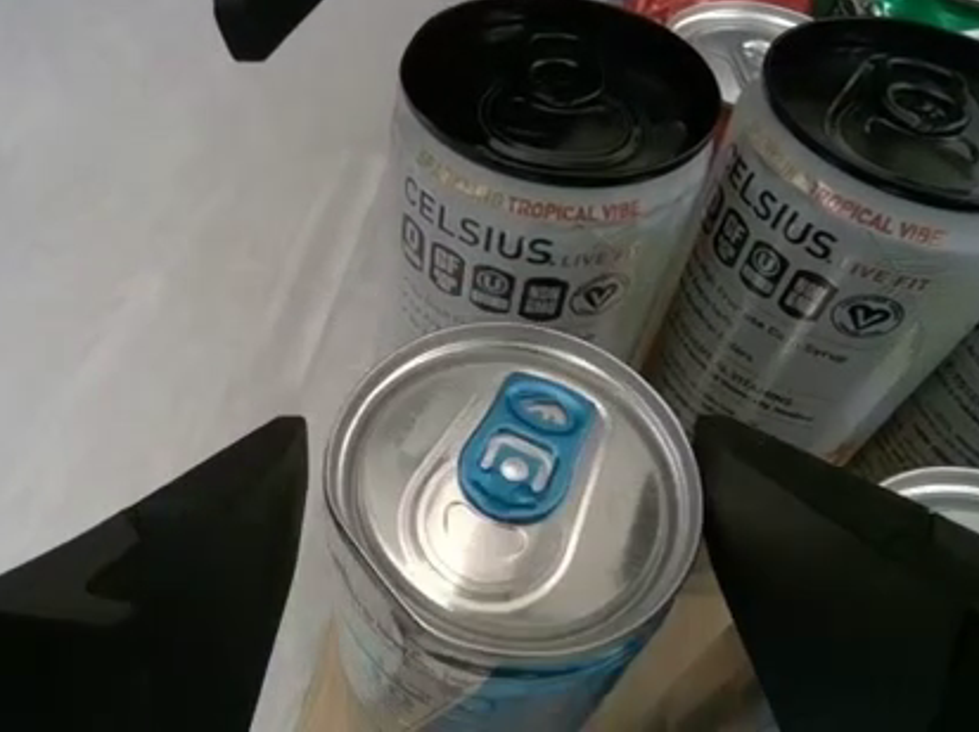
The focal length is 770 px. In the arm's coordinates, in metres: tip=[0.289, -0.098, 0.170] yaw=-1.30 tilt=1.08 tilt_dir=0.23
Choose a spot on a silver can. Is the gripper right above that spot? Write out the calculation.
Silver can: pixel (503, 470)
Going straight down, the gripper lands at: (493, 447)
Gap right in the image ~ -0.001 m
Gap up in the image ~ -0.011 m
Image right, in the arm's axes = (cos(yaw), sin(yaw)) = (cos(-1.30), sin(-1.30)) = (0.267, -0.964)
Image up, in the arm's axes = (-sin(yaw), cos(yaw)) = (0.964, 0.267)
Move = gap right * image right + gap up * image up = -0.001 * (0.267, -0.964) + (-0.011) * (0.964, 0.267) = (-0.011, -0.002) m
Target = tip + move = (0.289, -0.098) + (-0.011, -0.002) = (0.278, -0.100) m
Distance to move = sqrt((-0.011)**2 + (-0.002)**2) = 0.011 m
Lined up (within 0.02 m)? 0.011 < 0.02, so yes
